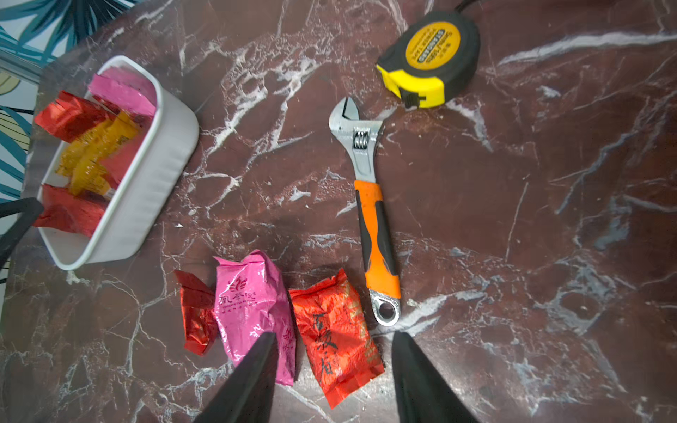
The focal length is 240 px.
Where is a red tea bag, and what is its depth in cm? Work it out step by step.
Location: (344, 357)
Opposite edges: (306, 350), (366, 328)
Span in the image = sqrt((366 - 306)^2 + (350 - 328)^2) = 64 px
True span ≈ 5.5 cm
Distance = focal length * true span / span in the image = 240 * 5.5 / 64 = 20.6 cm
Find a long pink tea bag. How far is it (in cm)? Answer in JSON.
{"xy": [252, 307], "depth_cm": 21.0}
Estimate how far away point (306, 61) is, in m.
0.282
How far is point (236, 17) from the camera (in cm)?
33.8
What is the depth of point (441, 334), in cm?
19.3
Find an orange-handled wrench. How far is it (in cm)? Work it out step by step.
Location: (355, 133)
Opposite edges: (349, 97), (400, 312)
Span in the image = sqrt((400 - 349)^2 + (312 - 97)^2) = 221 px
True span ≈ 19.5 cm
Distance = focal length * true span / span in the image = 240 * 19.5 / 221 = 21.2 cm
